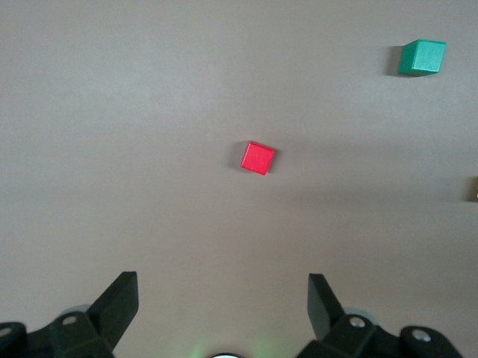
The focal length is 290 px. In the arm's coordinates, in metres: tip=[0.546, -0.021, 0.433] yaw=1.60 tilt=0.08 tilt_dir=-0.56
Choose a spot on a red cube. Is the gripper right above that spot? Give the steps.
Red cube: pixel (258, 158)
Spot straight below the gripper: (246, 178)
Gap right in the picture ≈ 0.025 m
Gap up in the picture ≈ 0.045 m
Picture right, in the arm's axes = (cos(yaw), sin(yaw)) = (cos(1.60), sin(1.60)) = (-0.029, 1.000)
Picture up, in the arm's axes = (-sin(yaw), cos(yaw)) = (-1.000, -0.029)
Move = gap right × picture right + gap up × picture up = 0.025 × (-0.029, 1.000) + 0.045 × (-1.000, -0.029) = (-0.046, 0.024) m
Target = tip + move = (0.546, -0.021) + (-0.046, 0.024) = (0.500, 0.003) m
Length of the move = √((-0.046)² + 0.024²) = 0.052 m
Lined up (within 0.02 m)? 0.052 ≥ 0.02, so no
